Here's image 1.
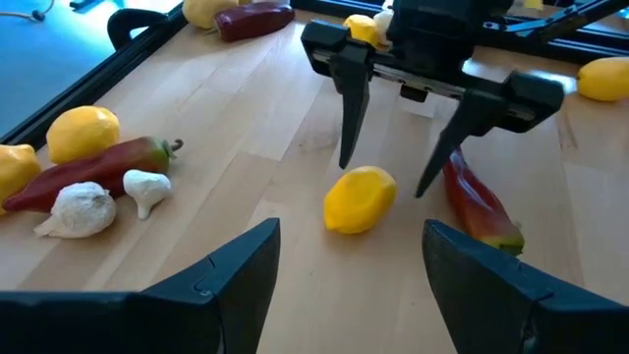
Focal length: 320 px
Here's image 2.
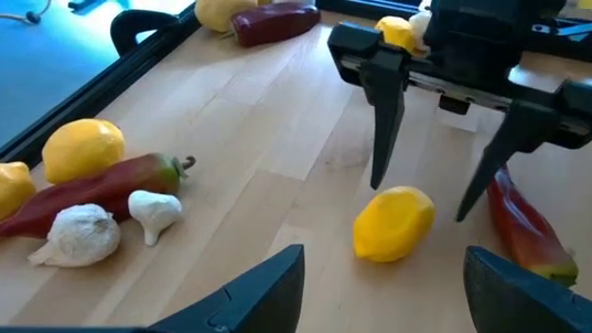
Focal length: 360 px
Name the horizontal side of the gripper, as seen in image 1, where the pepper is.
right
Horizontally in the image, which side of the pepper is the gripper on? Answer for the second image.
left
